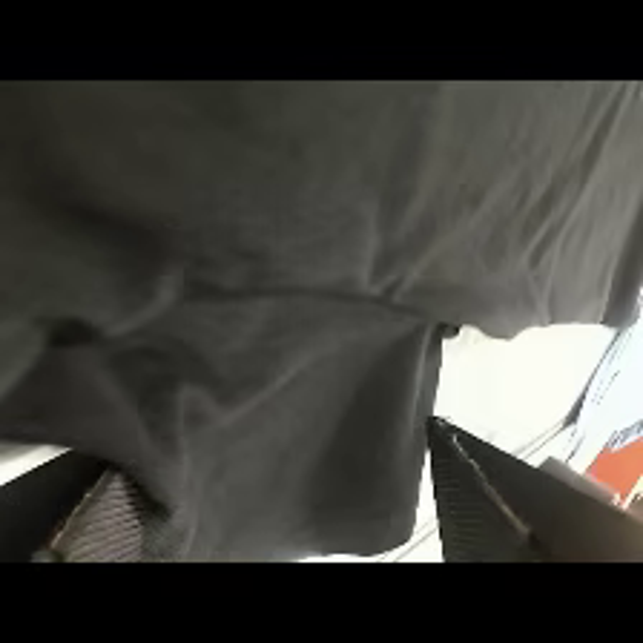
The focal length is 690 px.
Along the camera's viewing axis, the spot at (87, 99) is 0.119 metres out.
